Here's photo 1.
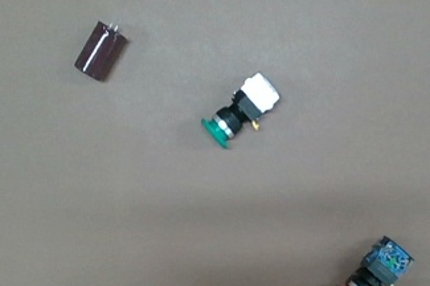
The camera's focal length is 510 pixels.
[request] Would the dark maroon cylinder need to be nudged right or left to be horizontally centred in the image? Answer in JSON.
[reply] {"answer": "right"}
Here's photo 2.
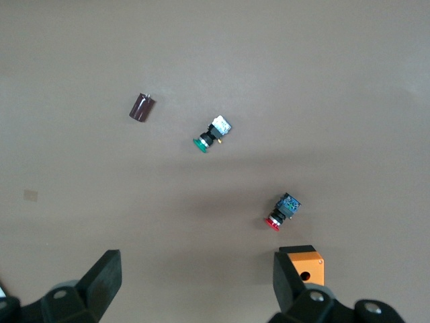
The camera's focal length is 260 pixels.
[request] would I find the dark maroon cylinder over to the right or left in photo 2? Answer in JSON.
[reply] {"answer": "left"}
